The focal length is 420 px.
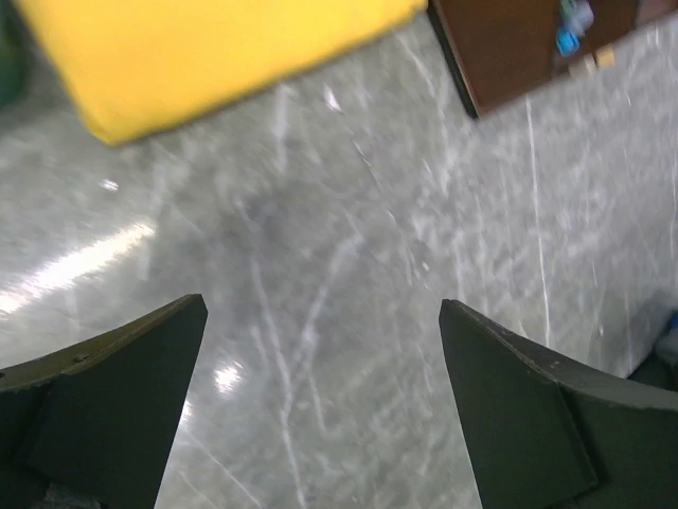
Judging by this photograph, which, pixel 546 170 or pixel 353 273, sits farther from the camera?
pixel 546 170

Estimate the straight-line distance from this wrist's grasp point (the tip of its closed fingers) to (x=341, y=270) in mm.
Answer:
192

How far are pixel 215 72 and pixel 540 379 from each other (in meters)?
0.27

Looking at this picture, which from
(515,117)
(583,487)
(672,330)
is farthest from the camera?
(672,330)

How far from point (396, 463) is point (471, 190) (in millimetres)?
257

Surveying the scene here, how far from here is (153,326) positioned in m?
0.11

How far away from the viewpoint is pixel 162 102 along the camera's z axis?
25.8 centimetres

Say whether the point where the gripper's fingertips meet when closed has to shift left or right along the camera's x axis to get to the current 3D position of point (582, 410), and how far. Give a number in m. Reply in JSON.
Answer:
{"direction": "right", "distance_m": 0.044}

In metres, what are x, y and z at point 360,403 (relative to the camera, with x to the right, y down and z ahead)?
(0.020, 0.124, 0.350)

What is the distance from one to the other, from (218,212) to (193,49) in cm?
10.8

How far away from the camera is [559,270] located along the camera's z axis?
1.422 ft

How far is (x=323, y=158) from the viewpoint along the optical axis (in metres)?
0.33

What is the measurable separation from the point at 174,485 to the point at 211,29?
1.039 feet

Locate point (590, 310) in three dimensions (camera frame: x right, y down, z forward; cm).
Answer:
(27.8, 5.8, 45.2)

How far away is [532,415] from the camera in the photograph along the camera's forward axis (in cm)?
8.0

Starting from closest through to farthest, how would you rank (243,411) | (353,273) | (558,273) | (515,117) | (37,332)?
1. (37,332)
2. (243,411)
3. (353,273)
4. (515,117)
5. (558,273)

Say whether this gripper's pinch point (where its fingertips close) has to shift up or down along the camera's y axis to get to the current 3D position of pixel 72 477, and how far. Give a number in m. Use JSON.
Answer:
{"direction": "down", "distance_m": 0.024}

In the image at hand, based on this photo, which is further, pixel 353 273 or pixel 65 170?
pixel 353 273

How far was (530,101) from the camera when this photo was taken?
0.41 meters

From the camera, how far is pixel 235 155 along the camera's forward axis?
1.007 feet

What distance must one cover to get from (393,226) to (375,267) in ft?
0.13

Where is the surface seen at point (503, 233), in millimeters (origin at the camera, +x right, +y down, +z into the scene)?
(162, -23, 403)

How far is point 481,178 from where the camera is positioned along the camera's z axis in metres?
0.39

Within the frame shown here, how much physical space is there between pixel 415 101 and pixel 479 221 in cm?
12.5

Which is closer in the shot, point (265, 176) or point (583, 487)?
point (583, 487)

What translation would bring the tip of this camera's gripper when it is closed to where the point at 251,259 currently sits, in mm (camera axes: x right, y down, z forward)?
(-59, -16, 164)

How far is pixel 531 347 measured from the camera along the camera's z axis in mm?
98
